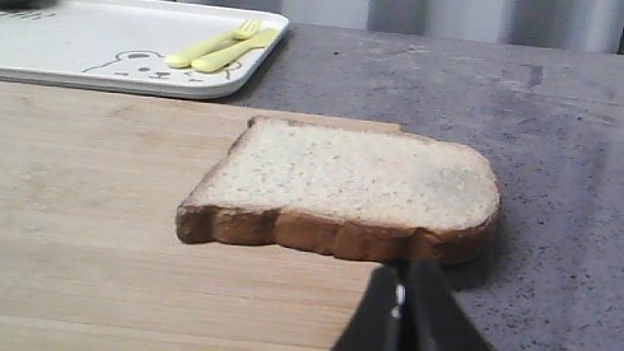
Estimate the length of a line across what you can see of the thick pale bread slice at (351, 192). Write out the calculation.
Physical span: about 13.5 cm
Opposite edges: (204, 177), (498, 208)
Span in pixels = sqrt((498 - 204)^2 + (208 - 177)^2) = 296 px
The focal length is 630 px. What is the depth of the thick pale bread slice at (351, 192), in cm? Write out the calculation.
Depth = focal length * physical span / span in pixels = 630 * 13.5 / 296 = 28.7 cm
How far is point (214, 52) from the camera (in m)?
0.56
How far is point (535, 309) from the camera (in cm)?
27.4
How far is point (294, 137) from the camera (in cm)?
33.6
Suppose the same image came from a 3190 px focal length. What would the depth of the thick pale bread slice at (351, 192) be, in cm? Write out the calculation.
Depth = focal length * physical span / span in pixels = 3190 * 13.5 / 296 = 145.5 cm
